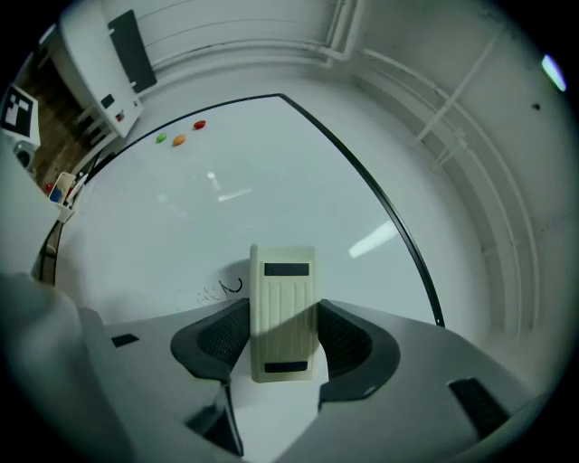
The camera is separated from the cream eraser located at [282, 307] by 3.4 inches.
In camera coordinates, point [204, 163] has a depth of 7.2 inches.
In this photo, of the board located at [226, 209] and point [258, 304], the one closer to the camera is point [258, 304].
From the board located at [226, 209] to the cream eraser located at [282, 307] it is 4.9 inches.
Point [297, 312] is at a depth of 3.4 inches.
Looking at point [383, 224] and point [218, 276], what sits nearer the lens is point [218, 276].
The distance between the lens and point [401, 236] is 6.1 inches.
